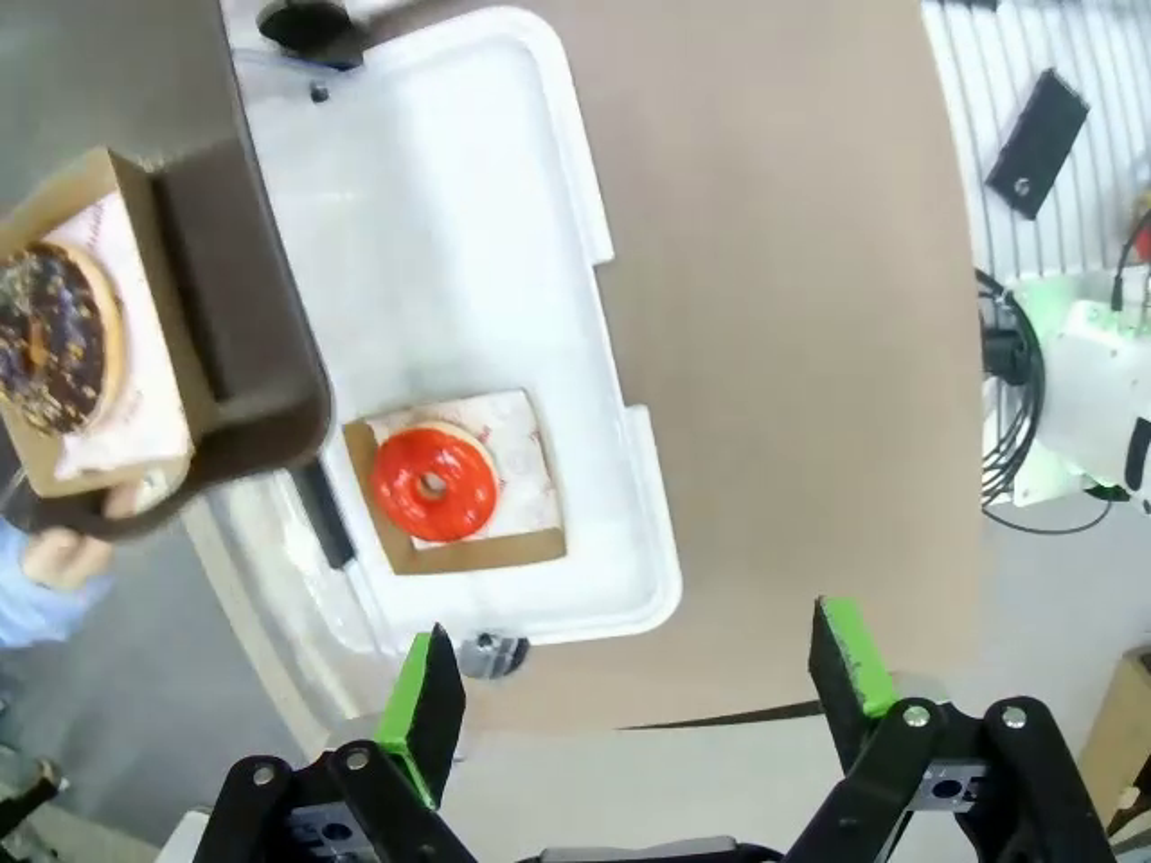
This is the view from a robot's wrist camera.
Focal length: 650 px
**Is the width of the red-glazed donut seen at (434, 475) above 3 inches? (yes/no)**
yes

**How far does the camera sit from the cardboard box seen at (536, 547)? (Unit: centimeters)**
Depth: 47.6 centimeters.

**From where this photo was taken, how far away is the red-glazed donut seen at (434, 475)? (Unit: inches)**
It's about 18.0 inches away.

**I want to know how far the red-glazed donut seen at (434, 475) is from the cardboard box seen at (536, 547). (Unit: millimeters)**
Straight line: 92 millimeters.

